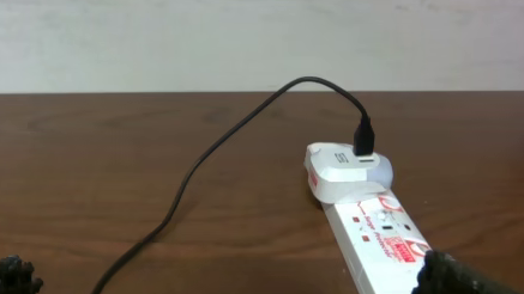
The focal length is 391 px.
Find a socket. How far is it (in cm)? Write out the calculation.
Position in the image: (378, 244)
Endpoints: (349, 271), (424, 239)
Span in the image = √((424 − 349)² + (271 − 239)²) = 82 px
True span ≈ 6.4 cm
Distance = focal length × true span ÷ span in the image = 391 × 6.4 ÷ 82 = 30.5 cm
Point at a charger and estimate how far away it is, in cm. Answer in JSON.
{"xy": [363, 138], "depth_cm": 34.3}
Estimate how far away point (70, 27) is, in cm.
56.2
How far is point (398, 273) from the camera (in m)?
0.274
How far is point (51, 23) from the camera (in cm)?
55.9
